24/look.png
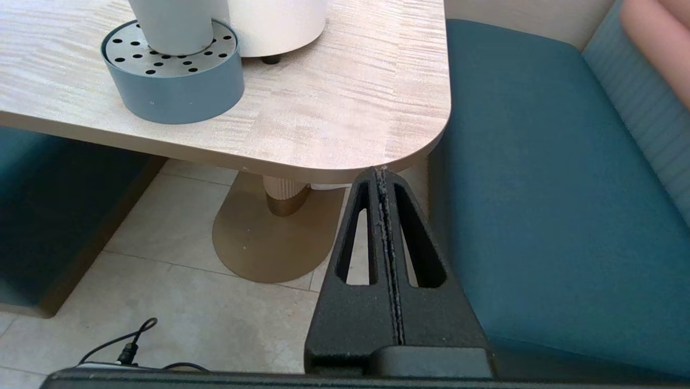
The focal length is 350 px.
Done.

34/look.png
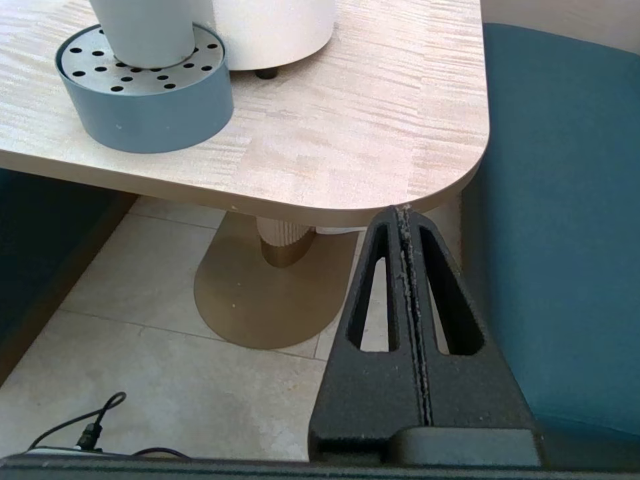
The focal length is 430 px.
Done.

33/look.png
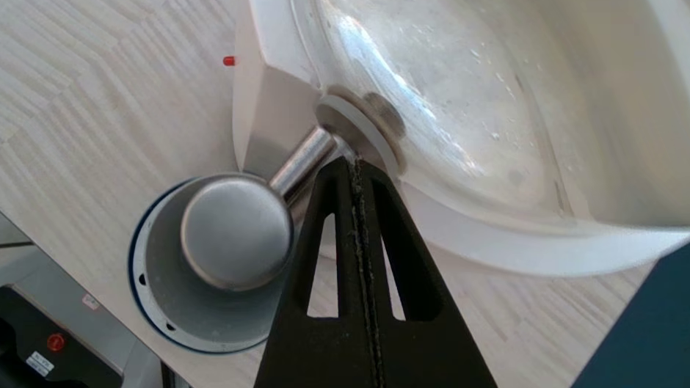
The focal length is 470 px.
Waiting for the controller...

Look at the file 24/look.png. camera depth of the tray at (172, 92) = 12 inches
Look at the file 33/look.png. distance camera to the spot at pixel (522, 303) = 16 inches
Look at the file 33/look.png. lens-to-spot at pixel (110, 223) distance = 13 inches
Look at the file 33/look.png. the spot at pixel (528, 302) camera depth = 16 inches
